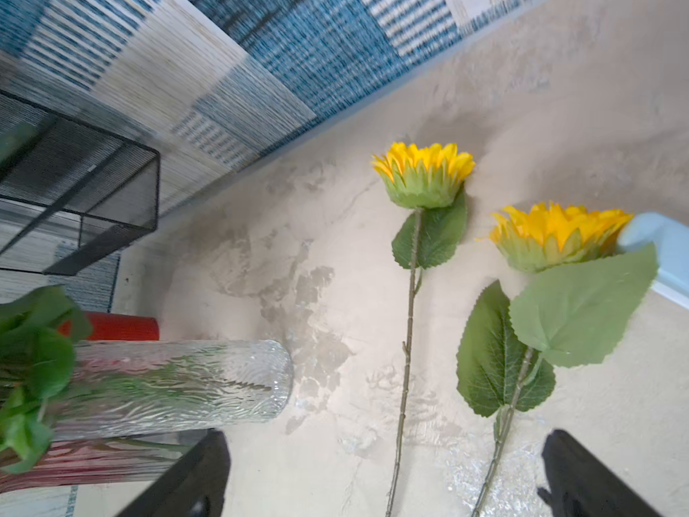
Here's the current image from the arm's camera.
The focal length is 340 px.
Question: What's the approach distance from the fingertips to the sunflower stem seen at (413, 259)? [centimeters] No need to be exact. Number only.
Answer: 20

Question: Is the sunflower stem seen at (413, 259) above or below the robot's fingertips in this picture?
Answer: above

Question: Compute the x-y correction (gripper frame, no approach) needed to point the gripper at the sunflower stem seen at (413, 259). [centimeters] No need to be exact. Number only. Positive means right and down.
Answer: [2, 4]

